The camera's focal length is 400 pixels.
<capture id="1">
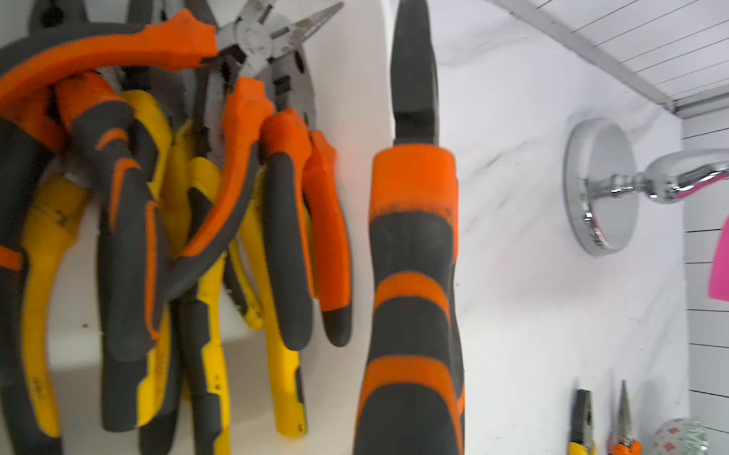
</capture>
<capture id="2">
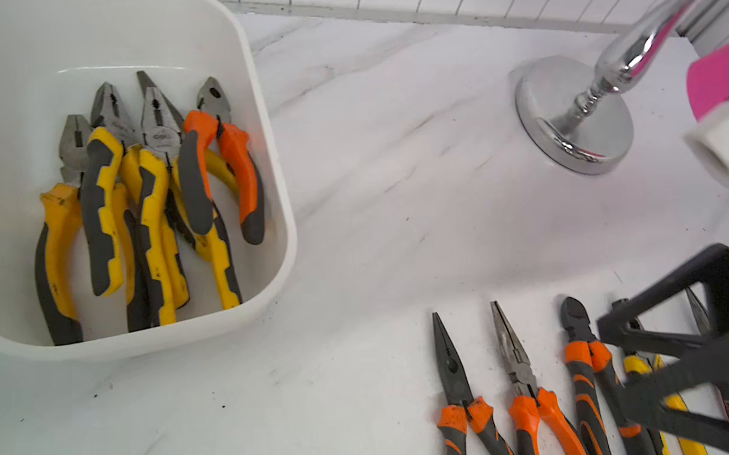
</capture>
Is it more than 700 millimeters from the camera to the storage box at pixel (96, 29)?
No
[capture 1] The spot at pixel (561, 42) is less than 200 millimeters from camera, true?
No
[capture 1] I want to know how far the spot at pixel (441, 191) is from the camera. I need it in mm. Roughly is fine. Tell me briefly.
The spot at pixel (441, 191) sits about 93 millimeters away.
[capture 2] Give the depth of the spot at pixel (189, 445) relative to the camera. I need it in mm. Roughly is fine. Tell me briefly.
244 millimeters, roughly.
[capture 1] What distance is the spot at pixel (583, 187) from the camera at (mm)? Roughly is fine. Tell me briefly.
It's 416 millimeters away.
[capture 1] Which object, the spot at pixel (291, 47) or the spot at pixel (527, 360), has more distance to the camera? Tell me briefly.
Looks like the spot at pixel (527, 360).
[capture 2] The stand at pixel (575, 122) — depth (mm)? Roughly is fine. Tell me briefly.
444 millimeters.
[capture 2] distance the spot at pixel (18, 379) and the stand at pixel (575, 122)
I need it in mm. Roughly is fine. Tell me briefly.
approx 516 millimeters
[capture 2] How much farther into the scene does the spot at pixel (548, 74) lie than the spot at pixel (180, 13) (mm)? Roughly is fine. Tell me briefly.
The spot at pixel (548, 74) is farther by 135 millimeters.
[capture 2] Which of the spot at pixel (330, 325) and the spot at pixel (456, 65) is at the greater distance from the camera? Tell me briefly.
That's the spot at pixel (456, 65).
